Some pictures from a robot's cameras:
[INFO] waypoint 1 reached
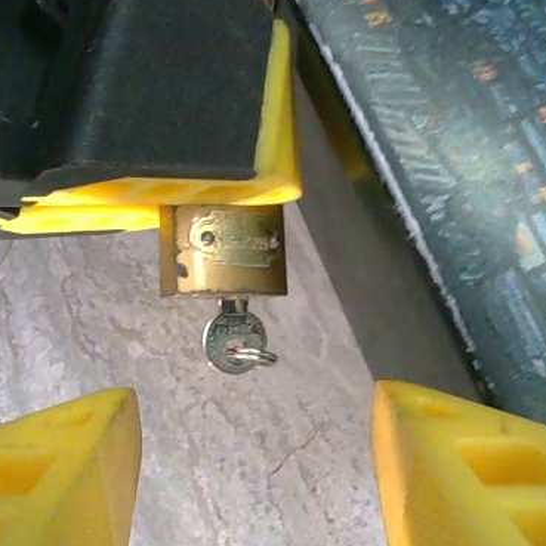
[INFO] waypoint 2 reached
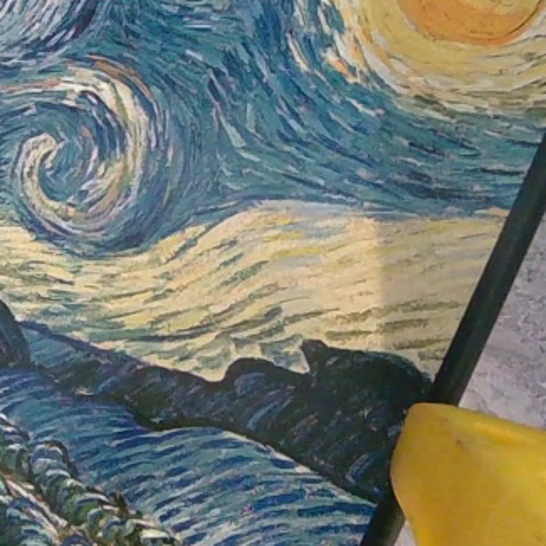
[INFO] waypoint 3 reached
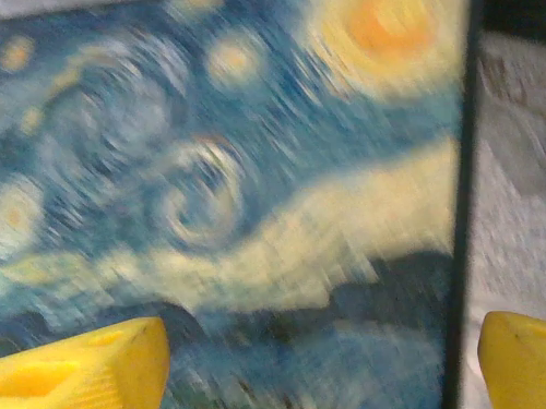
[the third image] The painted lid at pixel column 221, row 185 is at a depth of 12.8 centimetres.
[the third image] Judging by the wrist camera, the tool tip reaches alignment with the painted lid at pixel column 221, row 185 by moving up.
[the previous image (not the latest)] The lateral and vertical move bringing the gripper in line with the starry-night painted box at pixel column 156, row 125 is 0.7 centimetres to the left and 3.3 centimetres up.
